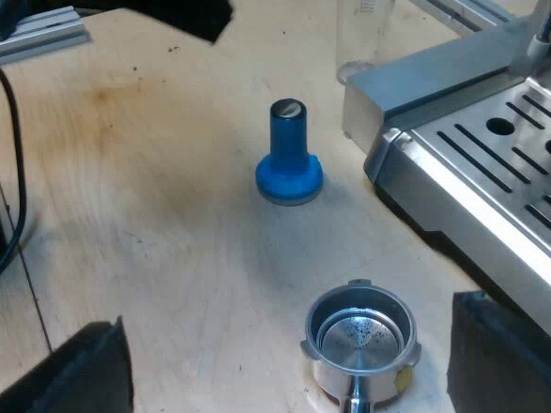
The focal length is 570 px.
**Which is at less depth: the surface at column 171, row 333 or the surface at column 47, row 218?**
surface at column 171, row 333

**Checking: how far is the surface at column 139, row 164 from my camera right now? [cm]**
45.8

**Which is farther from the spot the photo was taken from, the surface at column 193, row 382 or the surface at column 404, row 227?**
surface at column 404, row 227

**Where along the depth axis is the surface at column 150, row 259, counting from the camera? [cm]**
39.3

